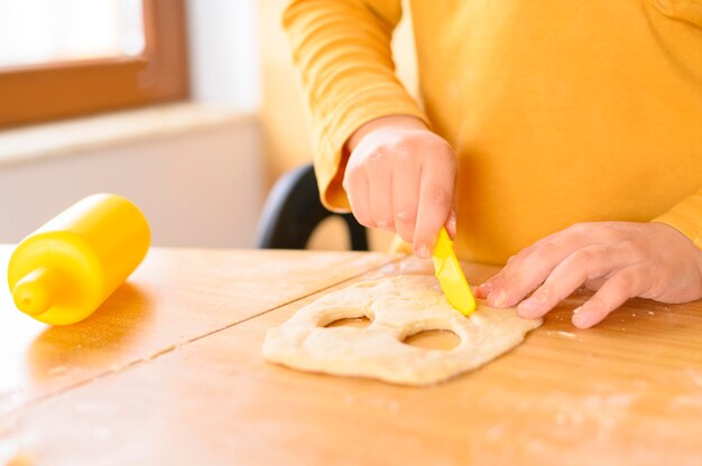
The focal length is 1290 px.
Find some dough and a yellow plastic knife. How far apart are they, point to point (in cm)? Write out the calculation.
Dough: pixel (389, 334), depth ~ 77.3 cm
Yellow plastic knife: pixel (452, 276), depth ~ 81.5 cm
Offset in the image plane ~ 5.3 cm
Depth offset = 81.5 - 77.3 = 4.2 cm
Straight-line distance = sqrt(offset in the image plane**2 + depth offset**2) = sqrt(5.3**2 + 4.2**2) = 6.8 cm
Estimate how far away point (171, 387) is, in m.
0.717
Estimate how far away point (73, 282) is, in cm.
82.4
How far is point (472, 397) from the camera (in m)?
0.692
